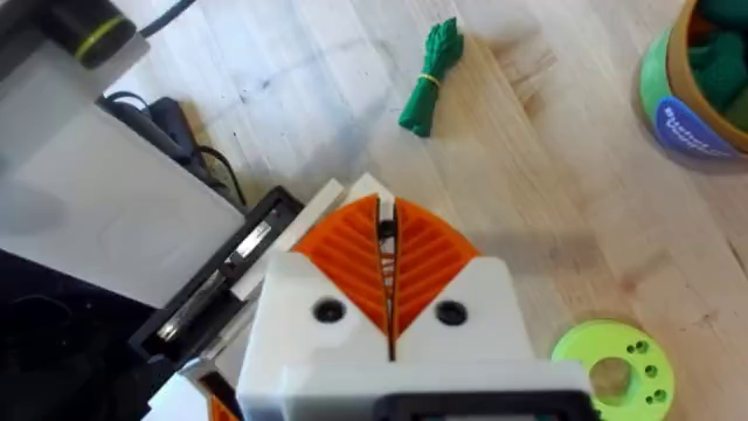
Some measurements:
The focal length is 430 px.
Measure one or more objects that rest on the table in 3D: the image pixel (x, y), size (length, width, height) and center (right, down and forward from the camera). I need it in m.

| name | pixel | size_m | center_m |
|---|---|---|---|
| green string bundle | [444, 43] | [0.101, 0.030, 0.023] | [0.051, -0.116, 0.374] |

